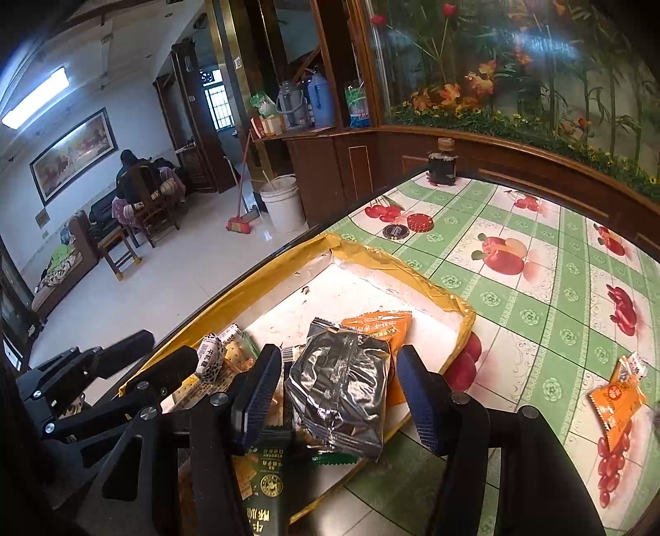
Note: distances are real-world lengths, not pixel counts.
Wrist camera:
As the crow flies, point x=162, y=243 to point x=379, y=214 is 296 cm.
Point x=288, y=278 appears at a camera distance of 27 cm.
Point x=182, y=129 is at a depth of 328 cm.
